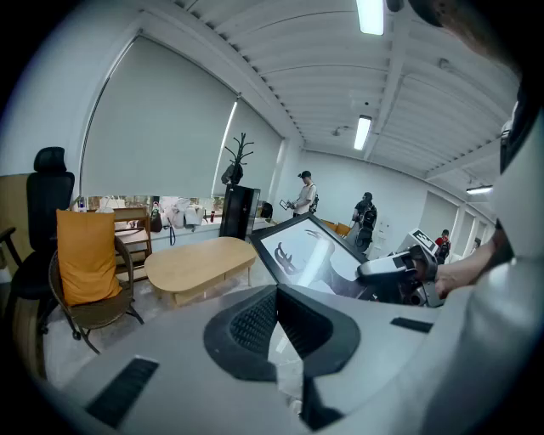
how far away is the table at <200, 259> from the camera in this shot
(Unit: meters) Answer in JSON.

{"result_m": 0.90}

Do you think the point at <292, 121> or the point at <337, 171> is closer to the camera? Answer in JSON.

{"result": "point at <292, 121>"}

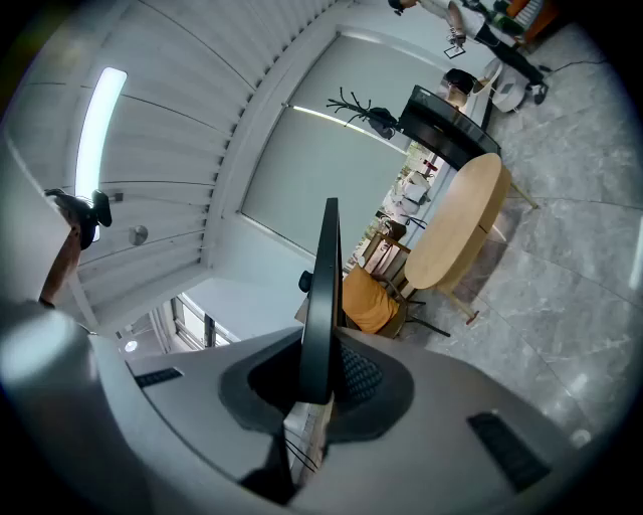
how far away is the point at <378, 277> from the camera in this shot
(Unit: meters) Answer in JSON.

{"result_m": 1.13}

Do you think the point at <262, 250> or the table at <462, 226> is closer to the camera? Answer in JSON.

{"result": "table at <462, 226>"}

